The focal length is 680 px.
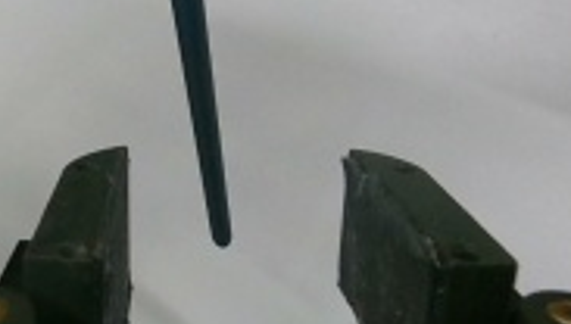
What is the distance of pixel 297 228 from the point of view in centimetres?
22.1

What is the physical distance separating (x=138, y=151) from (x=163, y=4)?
0.107m

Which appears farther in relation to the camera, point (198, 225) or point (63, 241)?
point (198, 225)

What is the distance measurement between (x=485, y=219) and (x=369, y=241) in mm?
124

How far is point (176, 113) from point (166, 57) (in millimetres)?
43

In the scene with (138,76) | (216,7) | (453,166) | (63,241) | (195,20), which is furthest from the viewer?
(216,7)

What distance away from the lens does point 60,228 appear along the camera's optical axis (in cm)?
7.6

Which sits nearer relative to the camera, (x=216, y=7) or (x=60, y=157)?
(x=60, y=157)

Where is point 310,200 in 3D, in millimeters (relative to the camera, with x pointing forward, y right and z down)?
(228, 7, 13)

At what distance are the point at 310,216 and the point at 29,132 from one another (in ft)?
0.493

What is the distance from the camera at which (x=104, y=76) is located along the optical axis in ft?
1.030

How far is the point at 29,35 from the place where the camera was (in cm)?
36.4

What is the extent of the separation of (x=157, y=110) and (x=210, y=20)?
0.204 ft

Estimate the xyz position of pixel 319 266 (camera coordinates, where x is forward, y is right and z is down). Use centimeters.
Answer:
(20.9, 1.0, 3.2)

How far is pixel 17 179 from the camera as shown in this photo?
0.278 metres

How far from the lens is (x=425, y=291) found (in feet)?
0.249

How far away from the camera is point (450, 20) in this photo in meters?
0.274

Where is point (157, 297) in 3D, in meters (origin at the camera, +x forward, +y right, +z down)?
(0.215, -0.042, 0.044)

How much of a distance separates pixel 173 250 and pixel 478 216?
9.7 centimetres

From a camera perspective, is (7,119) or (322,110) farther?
(7,119)

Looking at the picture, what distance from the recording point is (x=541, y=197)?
0.207 m

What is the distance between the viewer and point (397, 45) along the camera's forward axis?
272mm

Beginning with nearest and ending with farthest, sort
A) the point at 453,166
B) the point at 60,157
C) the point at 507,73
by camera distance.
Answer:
the point at 453,166 < the point at 507,73 < the point at 60,157
